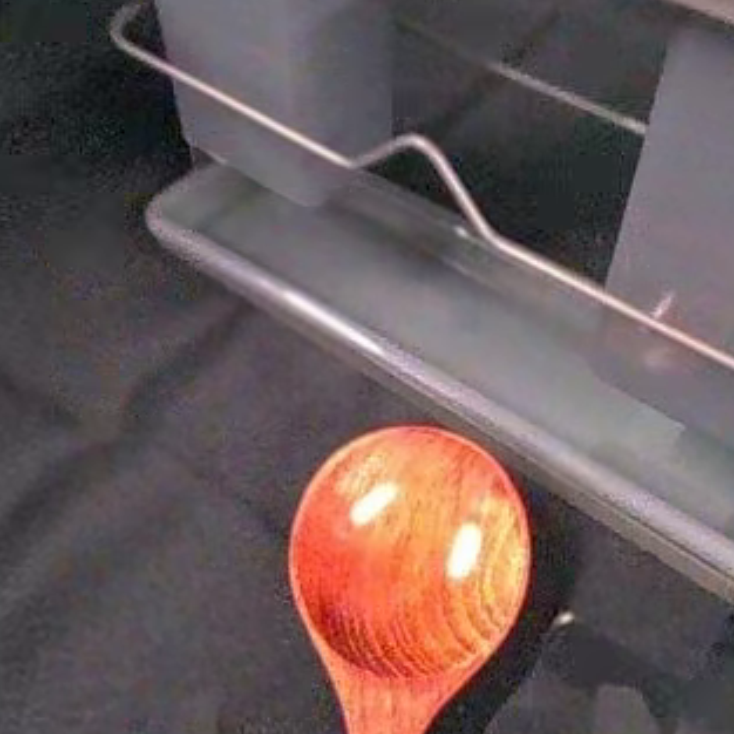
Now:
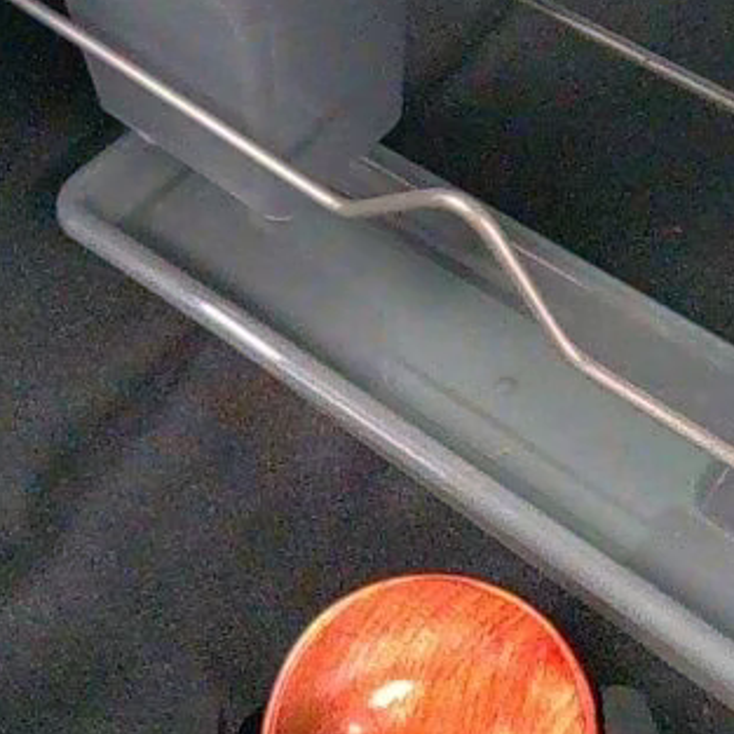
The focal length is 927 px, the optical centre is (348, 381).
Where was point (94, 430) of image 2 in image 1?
[169, 366]
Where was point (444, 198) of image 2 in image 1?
[412, 140]
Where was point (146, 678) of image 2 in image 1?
[206, 524]
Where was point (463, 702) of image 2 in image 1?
[432, 509]
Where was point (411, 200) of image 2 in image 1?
[393, 147]
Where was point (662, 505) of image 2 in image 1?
[581, 404]
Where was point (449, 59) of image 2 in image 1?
[432, 129]
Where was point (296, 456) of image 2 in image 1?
[316, 382]
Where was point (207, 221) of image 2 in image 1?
[253, 228]
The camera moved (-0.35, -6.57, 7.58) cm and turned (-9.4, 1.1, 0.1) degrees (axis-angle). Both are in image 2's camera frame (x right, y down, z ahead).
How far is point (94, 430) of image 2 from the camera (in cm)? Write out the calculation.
Match in image 1: (169, 366)
Lens distortion: small
Corrected for the turn = (169, 366) rotated by (9.4, -1.1, -0.1) degrees = (147, 212)
Shift in y = 212 - 430 = -218 px
Pixels from centre = 212 - 381 = -169 px
Depth = (focal length * move down - pixels from centre * move ahead) / shift = (927 * (-6.57) - (-169) * 7.58) / (-218) = (-6090.39 - (-1281.02)) / (-218) = -4809.37 / (-218) = 22.1 cm
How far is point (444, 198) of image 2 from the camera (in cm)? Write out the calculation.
Match in image 1: (412, 140)
Lens distortion: small
Corrected for the turn = (412, 140) rotated by (9.4, -1.1, -0.1) degrees = (397, -31)
Shift in y = -31 - 198 = -229 px
Pixels from centre = -31 - 381 = -412 px
Depth = (focal length * move down - pixels from centre * move ahead) / shift = (927 * (-6.57) - (-412) * 7.58) / (-229) = (-6090.39 - (-3122.96)) / (-229) = -2967.43 / (-229) = 13.0 cm
